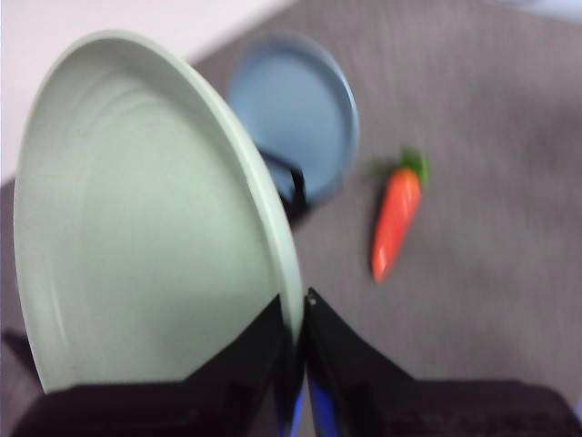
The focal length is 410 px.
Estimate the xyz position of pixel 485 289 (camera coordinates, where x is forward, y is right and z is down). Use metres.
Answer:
(0.465, 0.210, 0.078)

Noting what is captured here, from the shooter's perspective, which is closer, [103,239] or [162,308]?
[162,308]

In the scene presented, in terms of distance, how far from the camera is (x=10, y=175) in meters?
0.670

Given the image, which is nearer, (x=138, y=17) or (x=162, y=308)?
(x=162, y=308)

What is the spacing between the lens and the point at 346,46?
79.3 cm

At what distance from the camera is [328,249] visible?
0.520m

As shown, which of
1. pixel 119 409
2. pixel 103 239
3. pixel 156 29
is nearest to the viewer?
pixel 119 409

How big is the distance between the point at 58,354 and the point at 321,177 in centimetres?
35.7

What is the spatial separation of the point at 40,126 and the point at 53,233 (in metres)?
0.054

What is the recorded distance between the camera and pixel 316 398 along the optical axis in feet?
0.330

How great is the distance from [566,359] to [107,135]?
1.487 feet

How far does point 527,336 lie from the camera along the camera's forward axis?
42.8 centimetres

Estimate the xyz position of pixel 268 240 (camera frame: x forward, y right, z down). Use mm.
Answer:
(110, -8, 6)

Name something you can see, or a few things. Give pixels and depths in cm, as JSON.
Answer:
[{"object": "blue plate", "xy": [296, 113], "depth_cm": 51.6}, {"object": "carrot", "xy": [396, 214], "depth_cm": 50.4}, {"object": "green plate", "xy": [137, 228], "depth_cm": 17.4}]

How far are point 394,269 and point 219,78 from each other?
498 mm

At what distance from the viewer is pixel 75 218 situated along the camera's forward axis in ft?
0.662

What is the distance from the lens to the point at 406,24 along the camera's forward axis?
2.694ft

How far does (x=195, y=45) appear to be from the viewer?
807mm
